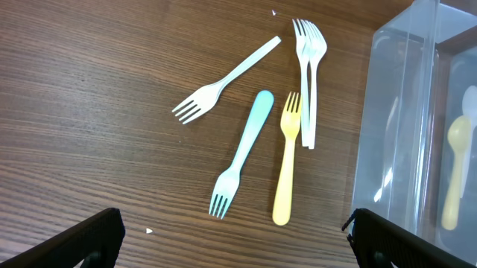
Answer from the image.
If the image is split into two equal columns numbered 0 and 1 from the left, which holds the spoon at (459,129), column 0 or column 1?
column 1
Seen by the camera, which item is not farther left, the yellow fork at (292,110) or the white fork at (199,103)?
the yellow fork
If you push the white fork at (199,103) sideways from its left side, as seen from the camera, does it move away from the gripper or toward the gripper?
toward the gripper
If the yellow fork at (292,110) were pushed sideways until it fit snugly against the spoon at (459,129), which way would it travel in the photo, left or right?
right
